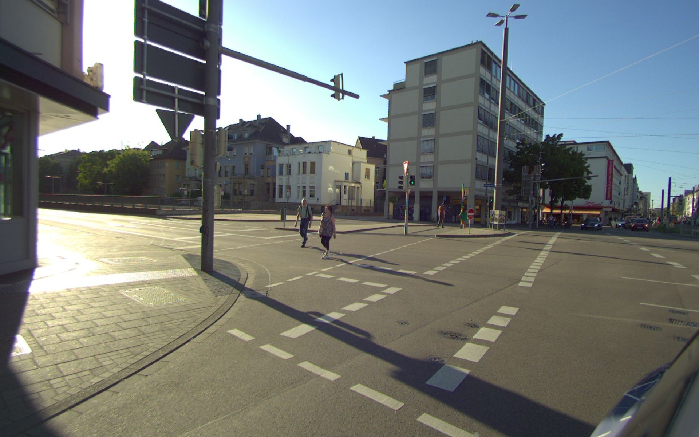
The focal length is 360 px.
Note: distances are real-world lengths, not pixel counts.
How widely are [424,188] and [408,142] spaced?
6.07 metres

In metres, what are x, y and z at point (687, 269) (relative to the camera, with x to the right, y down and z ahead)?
(9.28, 1.43, 9.78)

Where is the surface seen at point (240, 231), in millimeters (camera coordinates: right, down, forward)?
(-5438, 879, 18749)

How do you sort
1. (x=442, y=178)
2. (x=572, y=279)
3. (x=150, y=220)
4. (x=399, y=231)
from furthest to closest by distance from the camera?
(x=442, y=178) → (x=150, y=220) → (x=399, y=231) → (x=572, y=279)

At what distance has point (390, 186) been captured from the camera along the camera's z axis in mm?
47394

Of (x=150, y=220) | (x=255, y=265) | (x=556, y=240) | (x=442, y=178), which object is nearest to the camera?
(x=255, y=265)

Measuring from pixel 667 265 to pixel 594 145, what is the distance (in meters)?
74.2

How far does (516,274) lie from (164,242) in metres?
12.3

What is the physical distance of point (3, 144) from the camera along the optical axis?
731cm

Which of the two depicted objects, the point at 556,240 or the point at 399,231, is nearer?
the point at 556,240

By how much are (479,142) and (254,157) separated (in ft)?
141

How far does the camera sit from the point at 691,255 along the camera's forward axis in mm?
13180

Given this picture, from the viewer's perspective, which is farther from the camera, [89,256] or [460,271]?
[89,256]

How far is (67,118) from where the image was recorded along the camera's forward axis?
825 centimetres

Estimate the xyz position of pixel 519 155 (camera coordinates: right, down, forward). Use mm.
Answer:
(22009, -7143, 45461)

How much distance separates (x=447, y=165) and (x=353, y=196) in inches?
845

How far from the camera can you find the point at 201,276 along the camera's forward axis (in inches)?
300

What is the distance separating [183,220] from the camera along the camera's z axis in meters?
26.0

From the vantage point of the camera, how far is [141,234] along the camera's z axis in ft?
55.5

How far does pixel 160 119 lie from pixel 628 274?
1161 cm

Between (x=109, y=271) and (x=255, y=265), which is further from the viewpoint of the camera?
(x=255, y=265)

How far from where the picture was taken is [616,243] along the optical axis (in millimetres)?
16975

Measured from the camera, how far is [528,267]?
31.8ft
